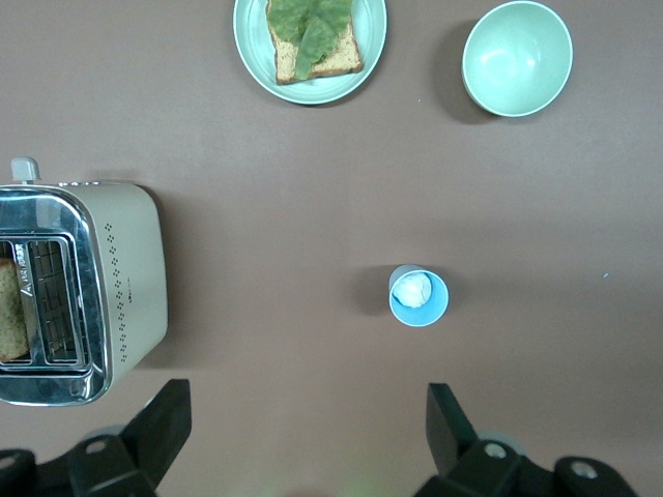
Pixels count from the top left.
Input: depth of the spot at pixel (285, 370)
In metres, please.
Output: ~0.636 metres
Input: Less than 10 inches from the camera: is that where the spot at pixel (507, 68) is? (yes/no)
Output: No
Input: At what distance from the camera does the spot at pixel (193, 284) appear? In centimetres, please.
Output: ~61.0 centimetres
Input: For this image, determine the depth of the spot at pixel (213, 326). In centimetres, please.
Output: ~62.3 centimetres
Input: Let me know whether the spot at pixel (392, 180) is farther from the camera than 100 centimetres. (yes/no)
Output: No
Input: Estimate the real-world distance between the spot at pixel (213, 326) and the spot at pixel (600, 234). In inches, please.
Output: ~23.6 inches
